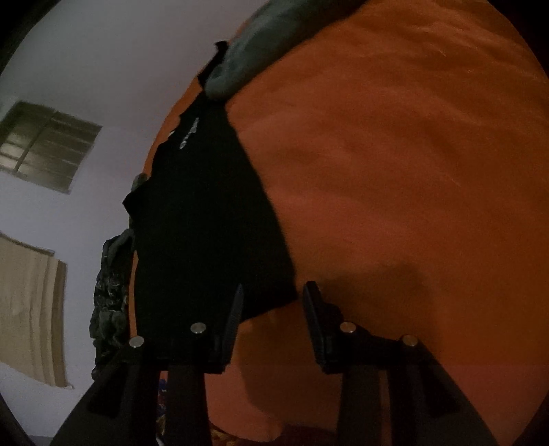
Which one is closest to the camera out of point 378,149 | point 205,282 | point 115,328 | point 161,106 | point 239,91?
point 378,149

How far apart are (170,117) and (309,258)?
1.023 meters

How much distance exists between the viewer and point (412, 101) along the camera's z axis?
0.107m

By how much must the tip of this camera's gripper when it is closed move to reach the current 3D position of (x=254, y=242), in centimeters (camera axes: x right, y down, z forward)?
(-1.7, -2.8, 4.5)

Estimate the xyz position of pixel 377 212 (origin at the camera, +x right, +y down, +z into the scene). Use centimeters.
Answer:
(6.2, -1.2, 11.5)

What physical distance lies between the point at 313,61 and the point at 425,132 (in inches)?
7.68

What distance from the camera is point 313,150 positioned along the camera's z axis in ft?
0.540

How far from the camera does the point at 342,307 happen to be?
0.115 metres

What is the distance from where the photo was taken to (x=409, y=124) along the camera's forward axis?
108mm

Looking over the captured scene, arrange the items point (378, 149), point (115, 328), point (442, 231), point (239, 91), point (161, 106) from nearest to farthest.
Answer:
point (442, 231) < point (378, 149) < point (239, 91) < point (115, 328) < point (161, 106)

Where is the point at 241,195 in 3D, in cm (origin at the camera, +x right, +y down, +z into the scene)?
(-3.2, -3.7, 20.7)

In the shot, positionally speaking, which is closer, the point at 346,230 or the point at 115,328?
the point at 346,230

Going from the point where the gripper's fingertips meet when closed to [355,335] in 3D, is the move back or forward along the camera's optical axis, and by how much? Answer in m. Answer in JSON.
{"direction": "back", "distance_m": 0.062}

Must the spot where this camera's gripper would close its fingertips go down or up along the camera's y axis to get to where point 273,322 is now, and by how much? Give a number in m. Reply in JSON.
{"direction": "down", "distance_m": 0.031}

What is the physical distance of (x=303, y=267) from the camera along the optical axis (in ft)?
0.468

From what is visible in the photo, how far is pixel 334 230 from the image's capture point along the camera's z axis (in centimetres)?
13.3

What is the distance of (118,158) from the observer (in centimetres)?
105.8

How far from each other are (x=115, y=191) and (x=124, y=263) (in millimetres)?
647

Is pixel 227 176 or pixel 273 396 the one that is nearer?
pixel 273 396

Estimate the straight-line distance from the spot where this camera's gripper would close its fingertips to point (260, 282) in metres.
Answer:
0.029

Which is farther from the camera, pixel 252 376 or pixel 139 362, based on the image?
pixel 252 376

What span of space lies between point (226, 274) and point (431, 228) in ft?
0.529

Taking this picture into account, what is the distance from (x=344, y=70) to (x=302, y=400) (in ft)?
0.959

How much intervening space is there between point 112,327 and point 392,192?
2.920ft

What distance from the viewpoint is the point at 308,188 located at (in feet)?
0.519

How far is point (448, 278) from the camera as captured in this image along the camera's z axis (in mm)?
76

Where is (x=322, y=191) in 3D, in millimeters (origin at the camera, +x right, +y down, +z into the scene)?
(35, -30, 148)
